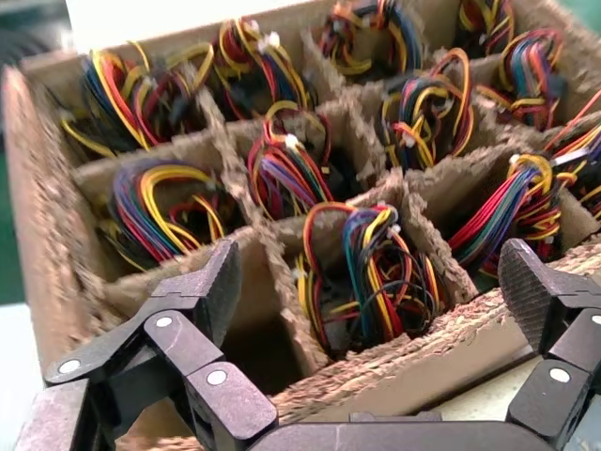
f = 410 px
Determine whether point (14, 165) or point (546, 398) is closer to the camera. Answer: Point (546, 398), by the look of it.
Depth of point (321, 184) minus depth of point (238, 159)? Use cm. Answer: I'd say -4.0 centimeters.
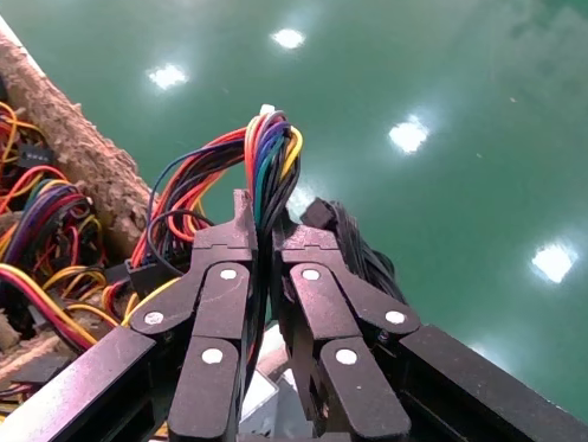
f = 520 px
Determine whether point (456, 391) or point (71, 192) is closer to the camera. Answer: Point (456, 391), by the look of it.
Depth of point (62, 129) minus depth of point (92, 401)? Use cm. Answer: I'd say 25.9 centimeters.
